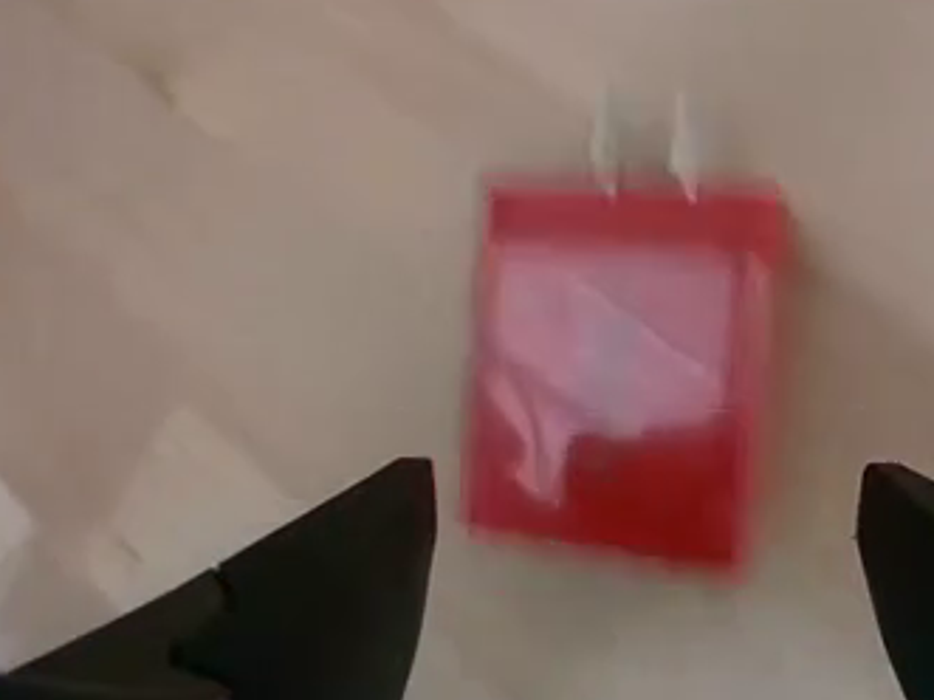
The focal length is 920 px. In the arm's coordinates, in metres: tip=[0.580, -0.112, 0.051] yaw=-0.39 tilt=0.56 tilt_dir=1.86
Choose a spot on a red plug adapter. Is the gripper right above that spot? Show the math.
Red plug adapter: pixel (627, 368)
Going straight down, the gripper lands at: (696, 482)
Offset right in the image ~ -0.010 m
Offset up in the image ~ 0.017 m
Image right, in the arm's axes = (cos(yaw), sin(yaw)) = (cos(-0.39), sin(-0.39)) = (0.925, -0.380)
Image up, in the arm's axes = (-sin(yaw), cos(yaw)) = (0.380, 0.925)
Move = offset right * image right + offset up * image up = -0.010 * (0.925, -0.380) + 0.017 * (0.380, 0.925) = (-0.003, 0.020) m
New position = tip + move = (0.580, -0.112) + (-0.003, 0.020) = (0.577, -0.092) m
Distance to move = sqrt((-0.003)**2 + 0.020**2) = 0.02022 m
Lined up (within 0.02 m)? 0.02022 >= 0.02, so no
